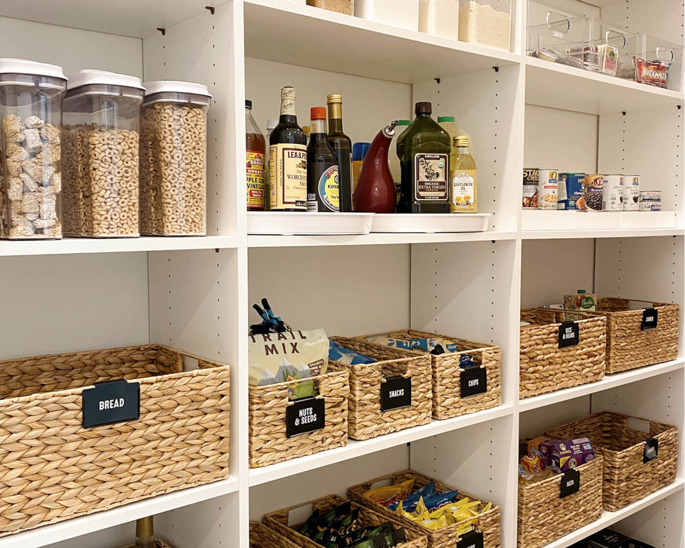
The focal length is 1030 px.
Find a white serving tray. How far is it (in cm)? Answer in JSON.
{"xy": [308, 223], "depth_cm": 216.9}
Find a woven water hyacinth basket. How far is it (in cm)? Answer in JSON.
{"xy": [453, 372], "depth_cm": 245.2}
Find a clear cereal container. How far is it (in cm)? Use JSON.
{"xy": [101, 155], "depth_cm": 189.9}
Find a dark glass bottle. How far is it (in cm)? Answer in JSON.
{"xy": [287, 159], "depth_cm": 212.8}
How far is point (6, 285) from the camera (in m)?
2.145
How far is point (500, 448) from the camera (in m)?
2.609
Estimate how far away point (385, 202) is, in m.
2.404
